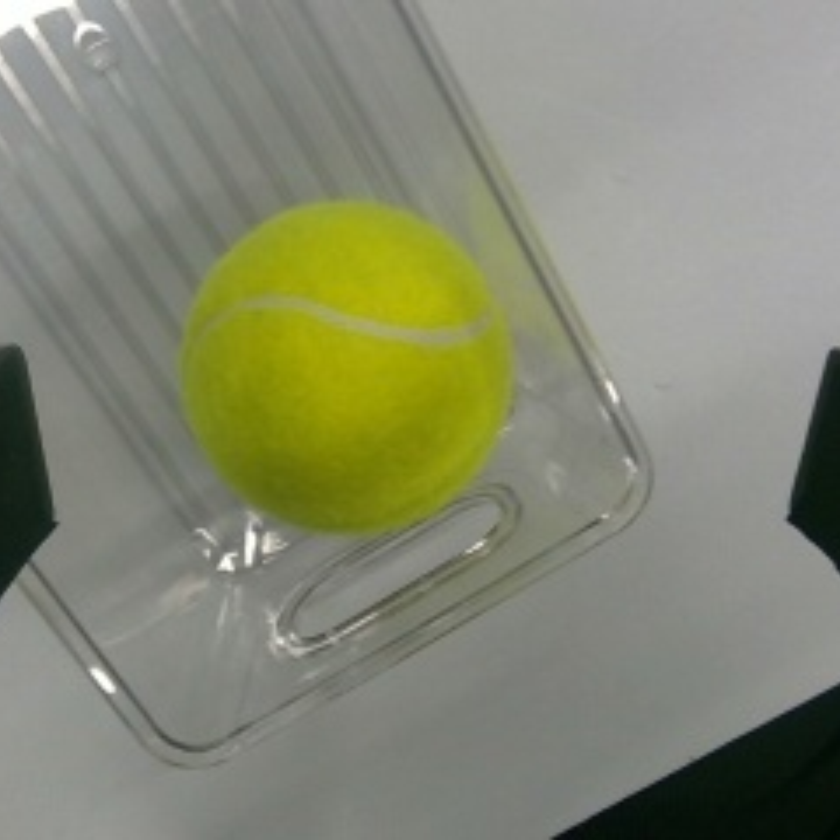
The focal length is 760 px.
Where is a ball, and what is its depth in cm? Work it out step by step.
Position in the image: (348, 369)
Endpoints: (229, 250), (464, 485)
Span in the image = √((464 − 229)² + (485 − 250)²) = 332 px
True span ≈ 6.0 cm
Distance from the camera = focal length × true span ÷ span in the image = 760 × 6.0 ÷ 332 = 13.7 cm
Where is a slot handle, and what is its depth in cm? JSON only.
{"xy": [400, 572], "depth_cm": 20.9}
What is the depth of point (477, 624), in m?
0.21
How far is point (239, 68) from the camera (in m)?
0.18
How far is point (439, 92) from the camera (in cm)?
18.2
